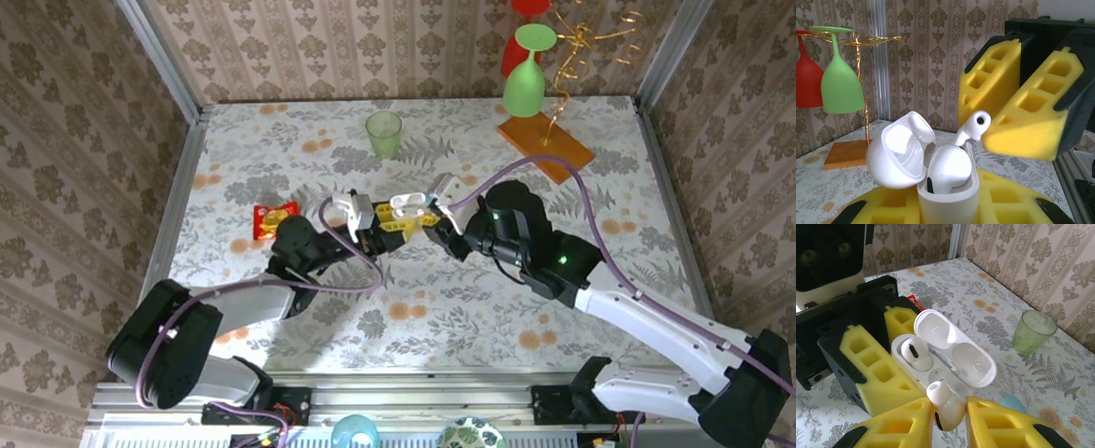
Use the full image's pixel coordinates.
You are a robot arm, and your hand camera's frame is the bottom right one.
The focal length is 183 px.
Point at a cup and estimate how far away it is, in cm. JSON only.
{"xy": [1034, 332], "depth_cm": 39.8}
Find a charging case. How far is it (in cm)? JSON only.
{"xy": [950, 350], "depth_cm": 11.0}
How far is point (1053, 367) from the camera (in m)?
0.457
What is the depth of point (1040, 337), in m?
0.402
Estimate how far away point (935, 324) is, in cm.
11.6
